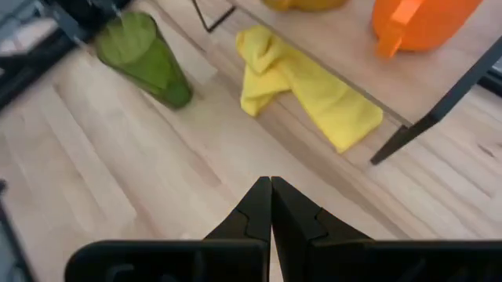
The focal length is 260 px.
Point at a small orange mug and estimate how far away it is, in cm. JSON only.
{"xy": [420, 24], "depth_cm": 21.9}
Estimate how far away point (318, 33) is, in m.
0.30
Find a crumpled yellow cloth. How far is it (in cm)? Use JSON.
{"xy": [302, 81], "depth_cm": 43.2}
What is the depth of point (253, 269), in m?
0.04
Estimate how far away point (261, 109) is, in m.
0.44
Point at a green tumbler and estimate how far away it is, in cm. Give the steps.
Pixel: (145, 58)
Edges: (133, 82), (164, 38)
Size in the image = sqrt((164 - 133)**2 + (82 - 38)**2) = 54 px
Real size ~ 7.5 cm
Depth = focal length * real size / size in the image = 260 * 7.5 / 54 = 36.1 cm
